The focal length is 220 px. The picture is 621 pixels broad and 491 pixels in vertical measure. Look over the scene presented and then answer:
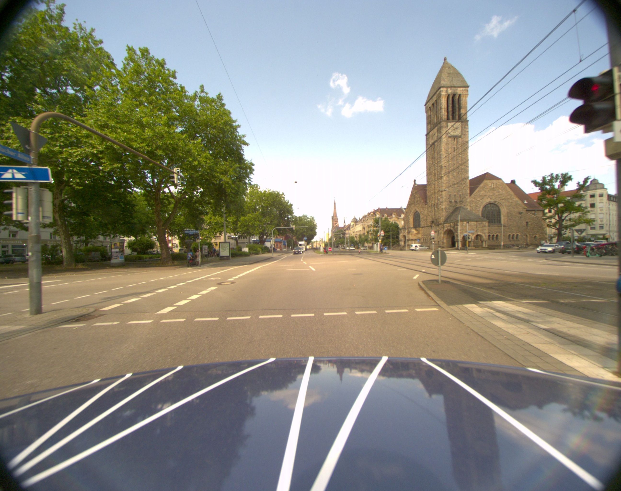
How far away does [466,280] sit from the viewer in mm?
9284

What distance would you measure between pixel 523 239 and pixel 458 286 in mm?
70206

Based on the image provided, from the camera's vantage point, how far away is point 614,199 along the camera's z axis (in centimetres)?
7865

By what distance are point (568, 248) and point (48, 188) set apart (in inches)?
1960

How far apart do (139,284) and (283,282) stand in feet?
24.1

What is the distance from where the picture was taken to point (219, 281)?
430 inches

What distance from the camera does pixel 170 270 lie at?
61.9 ft

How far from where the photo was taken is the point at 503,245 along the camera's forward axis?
5690 cm

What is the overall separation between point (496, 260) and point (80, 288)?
97.8 feet

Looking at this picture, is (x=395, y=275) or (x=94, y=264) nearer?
(x=395, y=275)

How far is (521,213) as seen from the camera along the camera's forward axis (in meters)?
57.0

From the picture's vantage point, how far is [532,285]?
7.84m

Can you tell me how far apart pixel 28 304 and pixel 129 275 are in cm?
815

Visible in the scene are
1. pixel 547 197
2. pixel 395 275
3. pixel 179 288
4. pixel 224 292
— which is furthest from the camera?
pixel 547 197

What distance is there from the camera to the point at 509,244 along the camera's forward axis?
186 ft

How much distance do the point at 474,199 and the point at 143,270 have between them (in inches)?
2754

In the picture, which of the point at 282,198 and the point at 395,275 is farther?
the point at 282,198

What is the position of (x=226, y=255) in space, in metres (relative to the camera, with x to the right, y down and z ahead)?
(-11.22, 0.95, 28.78)

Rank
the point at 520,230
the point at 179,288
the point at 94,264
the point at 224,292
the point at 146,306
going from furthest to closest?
the point at 520,230
the point at 94,264
the point at 179,288
the point at 224,292
the point at 146,306

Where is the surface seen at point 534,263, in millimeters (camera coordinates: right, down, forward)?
(17033, 1215, 16663)

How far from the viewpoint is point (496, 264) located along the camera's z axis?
52.5ft

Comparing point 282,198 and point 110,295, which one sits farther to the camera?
point 282,198

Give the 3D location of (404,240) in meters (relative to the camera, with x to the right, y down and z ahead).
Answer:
(29.96, -2.56, 70.77)
